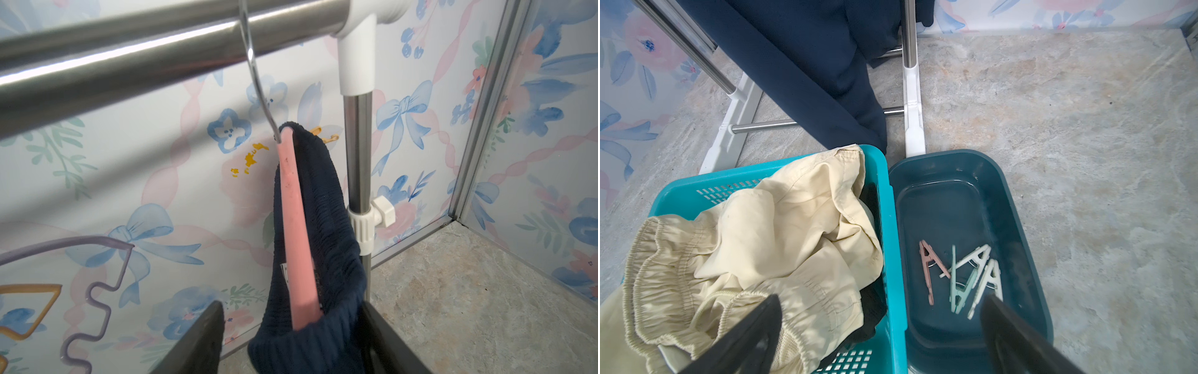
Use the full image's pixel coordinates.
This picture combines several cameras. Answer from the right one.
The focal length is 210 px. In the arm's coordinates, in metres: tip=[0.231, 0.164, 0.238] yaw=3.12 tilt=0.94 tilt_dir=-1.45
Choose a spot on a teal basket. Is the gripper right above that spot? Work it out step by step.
Teal basket: pixel (891, 226)
Spot straight below the gripper: (915, 301)
Offset right in the picture ~ -0.019 m
Offset up in the picture ~ 0.072 m
Picture right, in the arm's axes = (cos(yaw), sin(yaw)) = (cos(3.12), sin(3.12)) = (-1.000, 0.022)
Picture up, in the arm's axes = (-sin(yaw), cos(yaw)) = (-0.022, -1.000)
Move = offset right * picture right + offset up * picture up = -0.019 * (-1.000, 0.022) + 0.072 * (-0.022, -1.000) = (0.017, -0.072) m
Target = tip + move = (0.231, 0.164) + (0.017, -0.072) = (0.248, 0.092) m
Length of the move = sqrt(0.017**2 + (-0.072)**2) = 0.074 m
Lined up (within 0.02 m)? 0.074 >= 0.02, so no
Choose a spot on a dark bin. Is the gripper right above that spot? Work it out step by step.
Dark bin: pixel (947, 215)
Spot straight below the gripper: (915, 301)
Offset right in the picture ~ 0.055 m
Offset up in the picture ~ 0.114 m
Picture right, in the arm's axes = (cos(yaw), sin(yaw)) = (cos(3.12), sin(3.12)) = (-1.000, 0.022)
Picture up, in the arm's axes = (-sin(yaw), cos(yaw)) = (-0.022, -1.000)
Move = offset right * picture right + offset up * picture up = 0.055 * (-1.000, 0.022) + 0.114 * (-0.022, -1.000) = (-0.058, -0.113) m
Target = tip + move = (0.231, 0.164) + (-0.058, -0.113) = (0.173, 0.051) m
Length of the move = sqrt((-0.058)**2 + (-0.113)**2) = 0.127 m
Lined up (within 0.02 m)? 0.127 >= 0.02, so no
